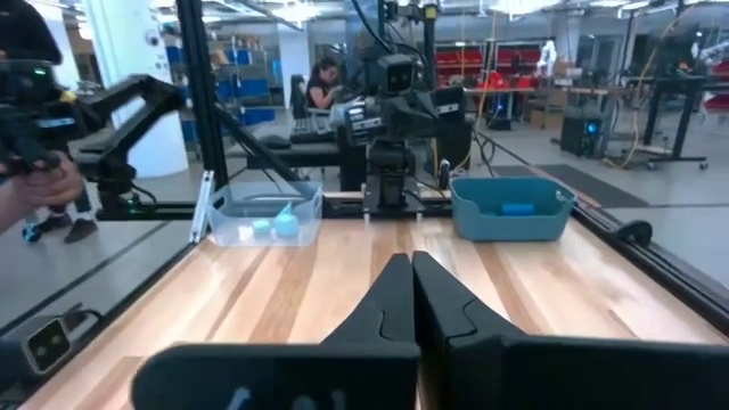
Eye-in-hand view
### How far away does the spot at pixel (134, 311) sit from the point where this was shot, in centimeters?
About 47.5 cm from the camera.

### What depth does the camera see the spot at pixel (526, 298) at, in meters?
About 0.477 m.

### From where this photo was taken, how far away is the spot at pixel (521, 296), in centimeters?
I'd say 48.4 cm.

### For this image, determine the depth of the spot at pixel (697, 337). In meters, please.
0.393 m from the camera.

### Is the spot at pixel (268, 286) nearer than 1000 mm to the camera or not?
Yes.

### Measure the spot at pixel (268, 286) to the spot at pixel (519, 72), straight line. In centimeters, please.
Just about 429.0 cm.

